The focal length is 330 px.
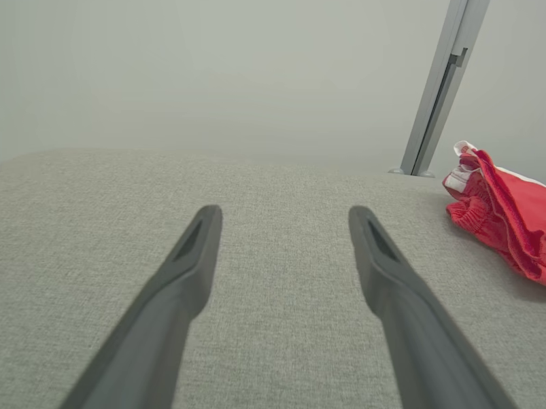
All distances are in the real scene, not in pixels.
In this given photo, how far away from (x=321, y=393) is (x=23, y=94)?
87.1 centimetres

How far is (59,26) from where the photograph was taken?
655mm

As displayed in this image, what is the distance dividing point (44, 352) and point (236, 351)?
110mm

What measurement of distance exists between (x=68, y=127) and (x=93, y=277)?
26.22 inches

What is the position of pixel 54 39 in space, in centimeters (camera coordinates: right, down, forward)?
(-43.4, -32.9, 67.0)

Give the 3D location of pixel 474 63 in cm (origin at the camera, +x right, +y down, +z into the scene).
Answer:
(39.3, -27.5, 61.3)

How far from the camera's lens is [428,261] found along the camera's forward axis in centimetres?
27.5

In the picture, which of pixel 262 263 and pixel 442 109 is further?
pixel 442 109

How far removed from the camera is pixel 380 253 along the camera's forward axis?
3.28 inches

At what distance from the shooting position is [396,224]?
1.049ft

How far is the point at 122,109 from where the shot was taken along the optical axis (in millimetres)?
736

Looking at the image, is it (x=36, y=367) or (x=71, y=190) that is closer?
(x=36, y=367)

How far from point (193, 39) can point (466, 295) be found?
631 millimetres

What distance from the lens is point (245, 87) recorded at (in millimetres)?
682

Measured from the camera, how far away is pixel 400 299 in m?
0.07

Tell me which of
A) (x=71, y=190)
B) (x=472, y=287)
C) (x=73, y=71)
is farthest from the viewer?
(x=73, y=71)

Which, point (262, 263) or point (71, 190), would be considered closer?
point (262, 263)

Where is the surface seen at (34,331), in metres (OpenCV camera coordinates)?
(-0.145, 0.077, 0.211)

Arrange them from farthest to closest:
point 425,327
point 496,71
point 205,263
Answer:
point 496,71 > point 205,263 > point 425,327

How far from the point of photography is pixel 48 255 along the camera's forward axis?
267 mm

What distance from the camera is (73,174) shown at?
0.39 meters

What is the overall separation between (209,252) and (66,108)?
823 mm

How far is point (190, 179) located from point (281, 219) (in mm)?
128
